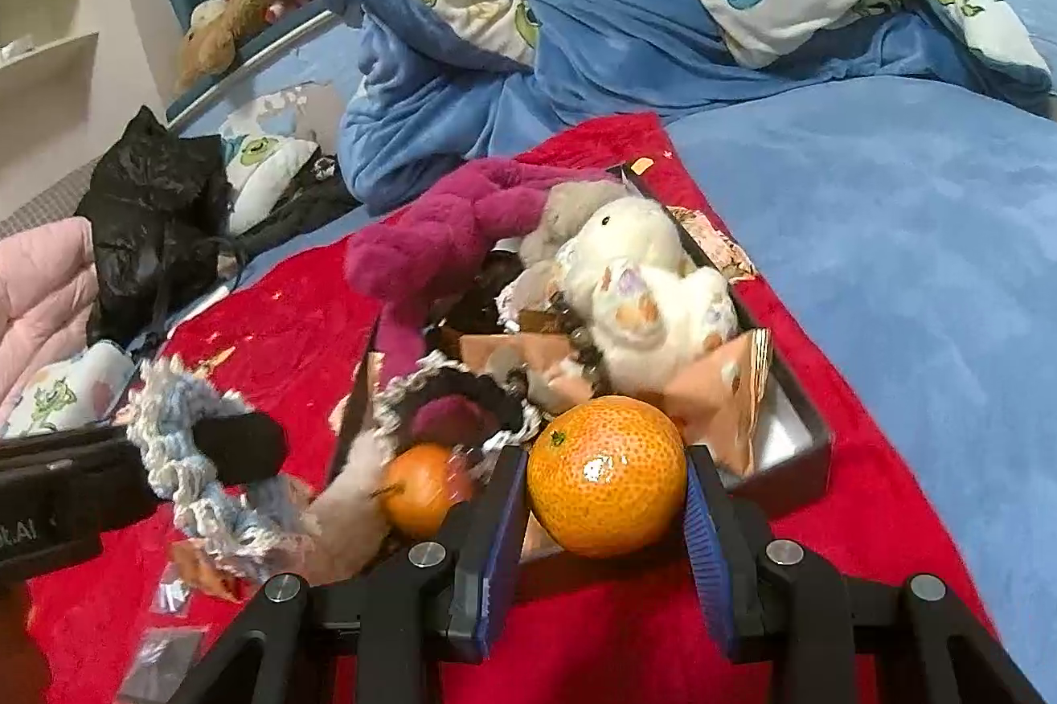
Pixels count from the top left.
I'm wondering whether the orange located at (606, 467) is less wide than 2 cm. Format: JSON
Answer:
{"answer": false}
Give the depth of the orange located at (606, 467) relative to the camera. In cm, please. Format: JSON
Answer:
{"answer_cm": 10.1}
